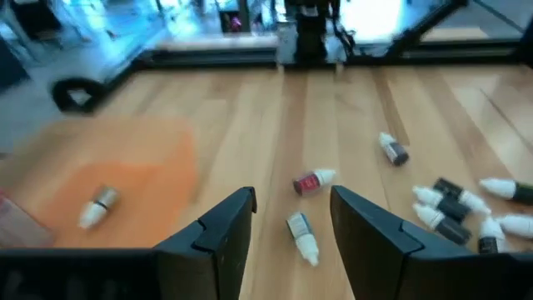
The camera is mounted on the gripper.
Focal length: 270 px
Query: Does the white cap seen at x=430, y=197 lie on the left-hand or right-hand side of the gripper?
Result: right
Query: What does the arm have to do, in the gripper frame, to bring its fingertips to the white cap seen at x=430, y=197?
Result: right by 14.4cm; down by 7.1cm; forward by 12.9cm
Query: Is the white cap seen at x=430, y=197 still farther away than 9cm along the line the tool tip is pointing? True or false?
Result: true
